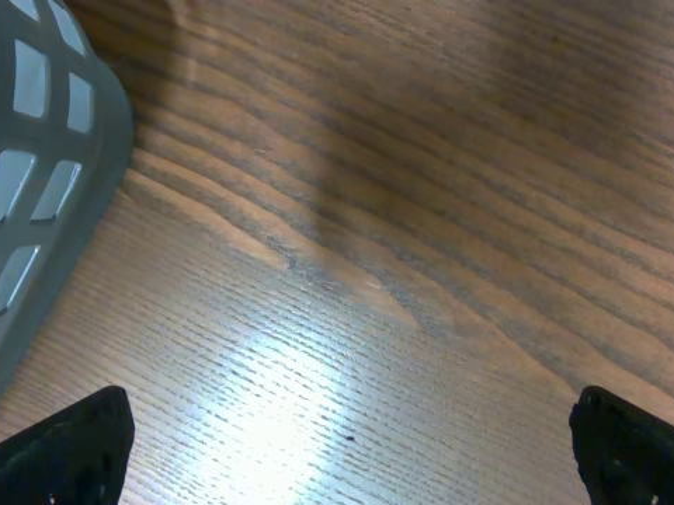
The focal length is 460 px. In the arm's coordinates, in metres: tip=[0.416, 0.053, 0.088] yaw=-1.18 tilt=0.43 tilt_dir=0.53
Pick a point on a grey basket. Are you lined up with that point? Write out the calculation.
Grey basket: pixel (14, 117)
Where the gripper would land: (360, 325)
Gap right in the image ≈ -0.090 m
Gap up in the image ≈ 0.068 m
Image right, in the arm's axes = (cos(yaw), sin(yaw)) = (cos(-1.18), sin(-1.18)) = (0.381, -0.925)
Image up, in the arm's axes = (-sin(yaw), cos(yaw)) = (0.925, 0.381)
Move = gap right × image right + gap up × image up = -0.090 × (0.381, -0.925) + 0.068 × (0.925, 0.381) = (0.029, 0.109) m
Goal = tip + move = (0.416, 0.053) + (0.029, 0.109) = (0.445, 0.162) m
Distance to move = √(0.029² + 0.109²) = 0.113 m
Lined up (within 0.02 m)? 0.113 ≥ 0.02, so no
